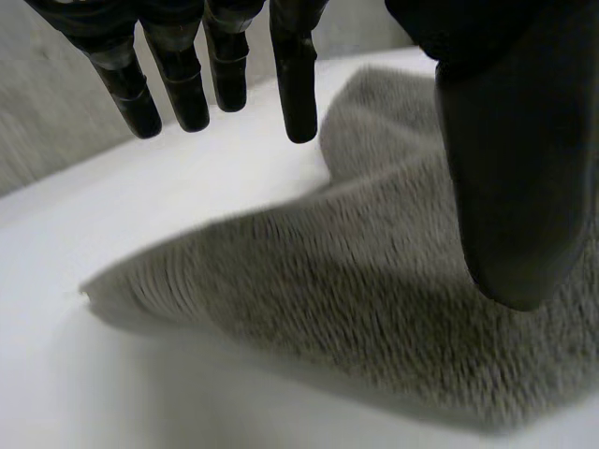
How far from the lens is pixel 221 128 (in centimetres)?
55.0

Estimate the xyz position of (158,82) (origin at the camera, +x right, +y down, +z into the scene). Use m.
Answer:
(-0.242, -0.248, 0.623)

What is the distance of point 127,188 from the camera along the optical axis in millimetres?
417

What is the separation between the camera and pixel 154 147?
54.0 cm

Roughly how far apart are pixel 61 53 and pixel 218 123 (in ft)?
0.76

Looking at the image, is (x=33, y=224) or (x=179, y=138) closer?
(x=33, y=224)

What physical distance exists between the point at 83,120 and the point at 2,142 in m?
0.11

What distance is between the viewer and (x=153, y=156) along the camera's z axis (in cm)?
49.8

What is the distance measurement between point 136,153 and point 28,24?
0.21 m

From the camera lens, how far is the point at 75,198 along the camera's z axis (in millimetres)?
424

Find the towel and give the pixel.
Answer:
(355,309)

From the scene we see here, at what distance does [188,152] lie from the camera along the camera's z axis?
48.2cm

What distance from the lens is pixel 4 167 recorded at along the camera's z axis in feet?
1.60

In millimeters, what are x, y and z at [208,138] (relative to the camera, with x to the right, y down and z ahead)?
(-131, -126, 520)

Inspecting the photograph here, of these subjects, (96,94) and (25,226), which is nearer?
(25,226)

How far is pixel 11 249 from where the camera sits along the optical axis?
34.7cm

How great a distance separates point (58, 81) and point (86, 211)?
10.24 inches
